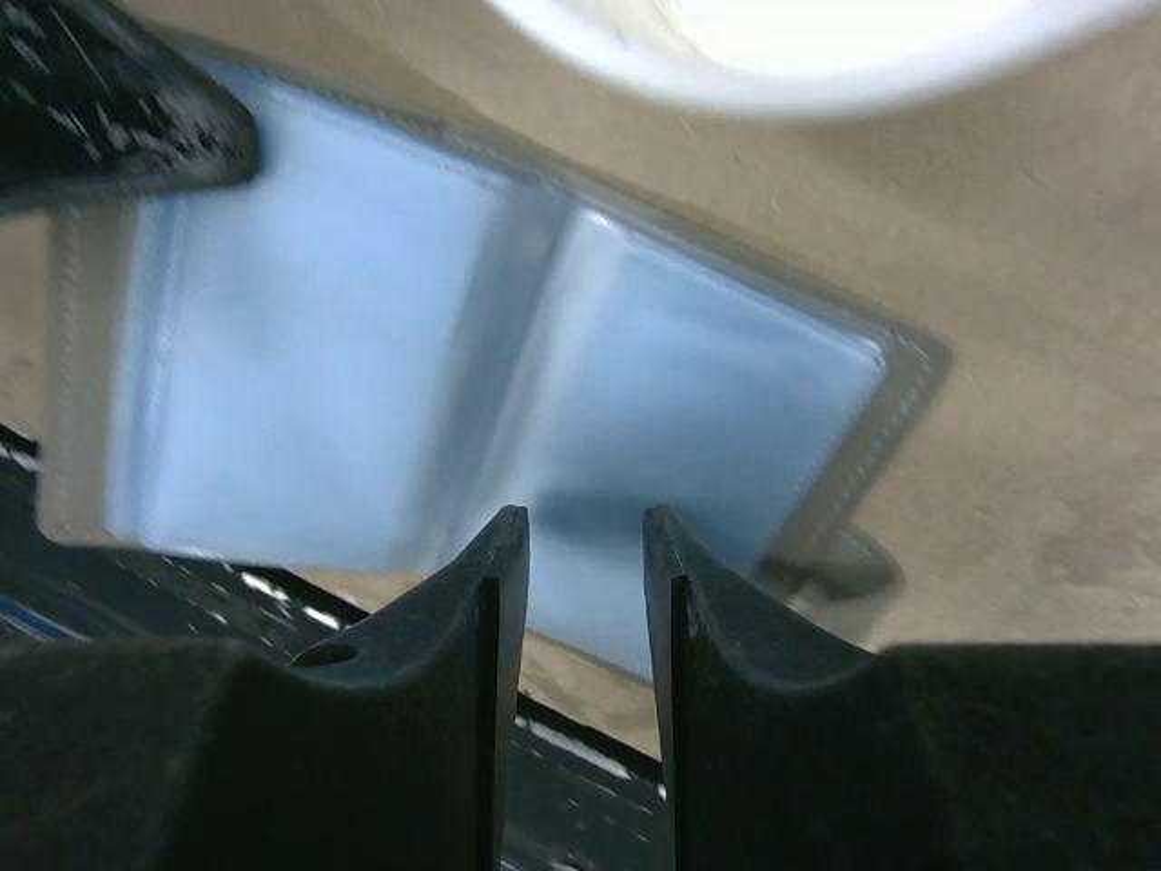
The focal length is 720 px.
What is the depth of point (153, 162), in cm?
10.9
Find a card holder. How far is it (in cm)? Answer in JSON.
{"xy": [372, 345], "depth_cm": 13.6}
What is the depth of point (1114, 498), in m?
0.132
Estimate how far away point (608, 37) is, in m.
0.120
